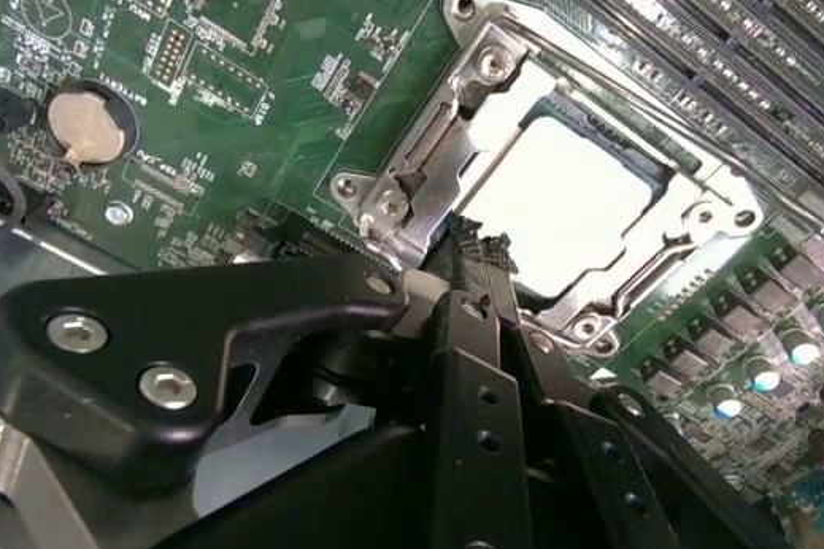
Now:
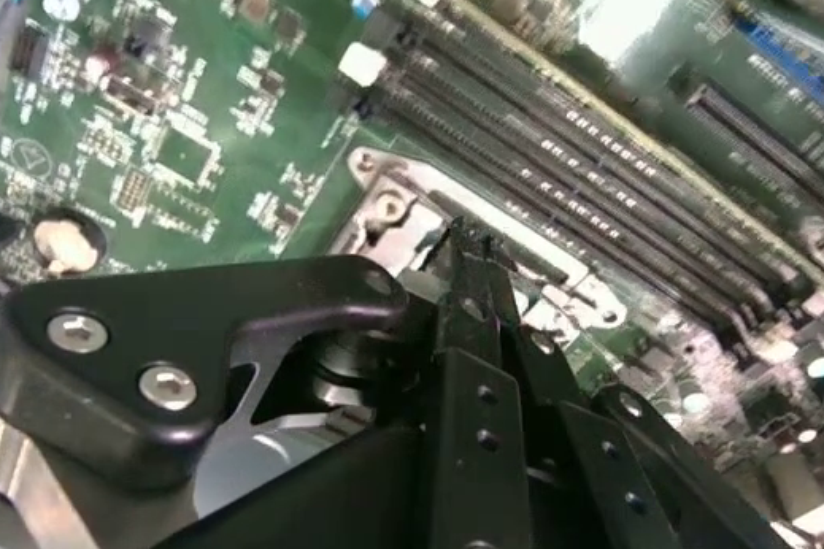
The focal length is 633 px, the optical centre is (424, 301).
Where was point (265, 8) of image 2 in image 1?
out of view
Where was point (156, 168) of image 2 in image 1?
[201, 24]
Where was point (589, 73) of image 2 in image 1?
out of view
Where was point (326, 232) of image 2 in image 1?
[406, 108]
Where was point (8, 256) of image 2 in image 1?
[16, 148]
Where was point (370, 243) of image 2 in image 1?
[464, 116]
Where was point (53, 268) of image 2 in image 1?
[70, 158]
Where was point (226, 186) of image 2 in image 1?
[286, 47]
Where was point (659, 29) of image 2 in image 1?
out of view
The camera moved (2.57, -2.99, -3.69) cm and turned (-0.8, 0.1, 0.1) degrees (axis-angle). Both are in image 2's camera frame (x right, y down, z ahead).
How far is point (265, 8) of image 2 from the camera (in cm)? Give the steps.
In image 1: out of view, so can't triangulate
Depth ≈ 15.9 cm
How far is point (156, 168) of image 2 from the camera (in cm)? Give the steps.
In image 1: (201, 24)
Lens distortion: small
Without the rotation = (201, 24) rotated by (0.8, -0.1, -0.1) degrees = (198, 14)
Shift in y = 14 − 168 = -154 px
Pixels from centre = 14 − 301 = -287 px
Depth = (focal length × move down − pixels from centre × move ahead) ÷ shift = (633 × (-2.99) − (-287) × (-3.69)) ÷ (-154) = (-1892.67 − 1059.03) ÷ (-154) = -2951.7 ÷ (-154) = 19.2 cm
